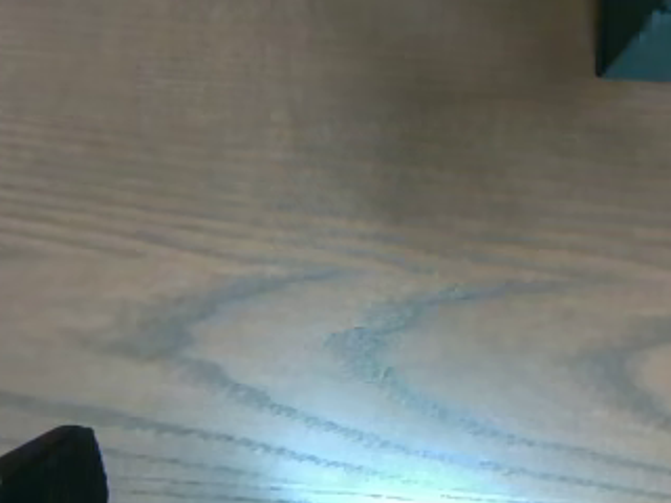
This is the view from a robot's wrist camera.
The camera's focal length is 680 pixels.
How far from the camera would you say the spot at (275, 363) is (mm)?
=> 314 mm
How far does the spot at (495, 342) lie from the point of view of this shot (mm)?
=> 301 mm
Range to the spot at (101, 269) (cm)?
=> 32.6 cm
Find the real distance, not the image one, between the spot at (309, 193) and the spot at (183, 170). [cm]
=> 6.0 cm
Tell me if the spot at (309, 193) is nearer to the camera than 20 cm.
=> no
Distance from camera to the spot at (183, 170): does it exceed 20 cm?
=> yes
